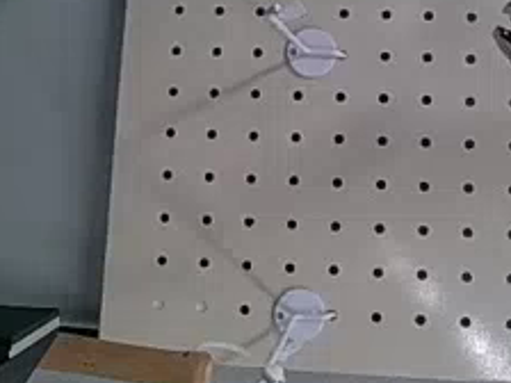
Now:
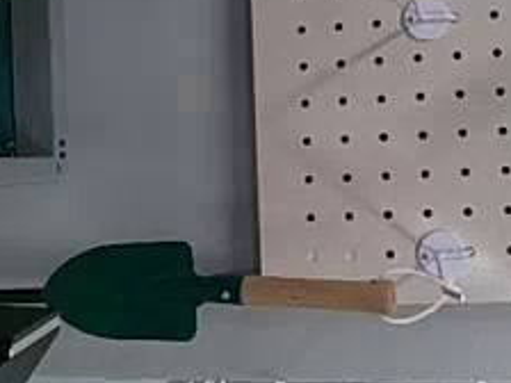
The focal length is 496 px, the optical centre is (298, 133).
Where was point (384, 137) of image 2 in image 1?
[252, 179]
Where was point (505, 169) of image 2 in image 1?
[378, 227]
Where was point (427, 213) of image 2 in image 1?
[290, 267]
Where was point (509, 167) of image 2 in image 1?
[384, 225]
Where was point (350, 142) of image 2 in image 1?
[214, 181]
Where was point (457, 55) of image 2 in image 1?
[340, 97]
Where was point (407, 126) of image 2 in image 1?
[278, 169]
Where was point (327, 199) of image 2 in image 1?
[182, 241]
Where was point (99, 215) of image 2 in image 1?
out of view
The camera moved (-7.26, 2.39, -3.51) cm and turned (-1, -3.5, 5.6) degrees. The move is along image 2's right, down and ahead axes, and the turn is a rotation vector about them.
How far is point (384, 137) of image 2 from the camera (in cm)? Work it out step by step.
Match in image 1: (252, 179)
Lens distortion: small
Without the rotation = (252, 179) rotated by (1, 3.5, -5.6) degrees = (287, 173)
Disparity in x = 287 - 384 = -97 px
Pixels from centre = 287 - 298 = -11 px
Depth = (focal length * move right - pixels from centre * move ahead) / disparity = (496 * (-7.26) - (-11) * (-3.51)) / (-97) = (-3600.96 - 38.61) / (-97) = -3639.57 / (-97) = 37.5 cm
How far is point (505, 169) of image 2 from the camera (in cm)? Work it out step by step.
Match in image 1: (378, 227)
Lens distortion: small
Without the rotation = (378, 227) rotated by (1, 3.5, -5.6) degrees = (418, 209)
Disparity in x = 418 - 505 = -87 px
Pixels from centre = 418 - 298 = 120 px
Depth = (focal length * move right - pixels from centre * move ahead) / disparity = (496 * (-7.26) - 120 * (-3.51)) / (-87) = (-3600.96 - (-421.2)) / (-87) = -3179.76 / (-87) = 36.5 cm
